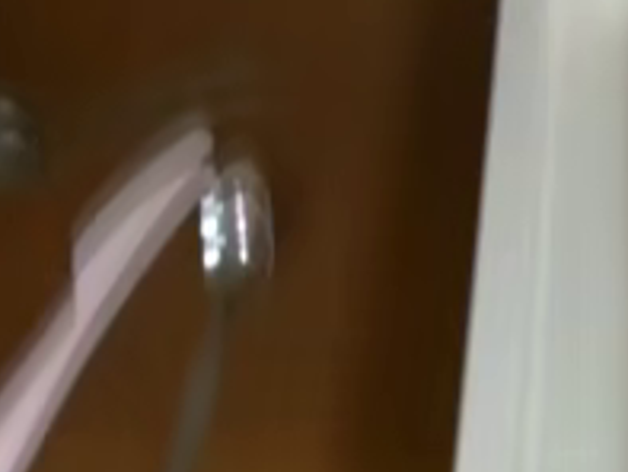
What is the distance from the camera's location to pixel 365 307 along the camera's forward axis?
40.3 centimetres

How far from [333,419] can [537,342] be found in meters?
0.081

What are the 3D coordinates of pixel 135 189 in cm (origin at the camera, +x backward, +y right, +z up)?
(-43.5, -7.1, 1.9)

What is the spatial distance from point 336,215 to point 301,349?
0.190ft

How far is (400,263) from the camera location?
41.0 centimetres

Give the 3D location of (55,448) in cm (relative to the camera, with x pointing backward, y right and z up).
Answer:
(-39.1, -9.1, -7.6)

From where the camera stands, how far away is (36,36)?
47.6cm

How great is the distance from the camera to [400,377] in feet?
1.277

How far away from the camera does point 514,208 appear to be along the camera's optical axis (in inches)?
13.94

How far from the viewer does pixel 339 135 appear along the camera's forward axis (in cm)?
43.9

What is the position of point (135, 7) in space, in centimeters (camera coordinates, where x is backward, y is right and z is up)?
(-47.8, -7.9, 10.3)

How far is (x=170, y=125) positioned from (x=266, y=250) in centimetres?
7.4

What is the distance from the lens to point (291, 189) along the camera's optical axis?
42.9cm

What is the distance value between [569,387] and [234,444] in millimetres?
124

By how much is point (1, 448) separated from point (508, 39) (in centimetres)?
23.6

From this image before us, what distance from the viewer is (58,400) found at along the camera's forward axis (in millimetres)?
397

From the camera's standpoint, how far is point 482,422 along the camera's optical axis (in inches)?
12.72
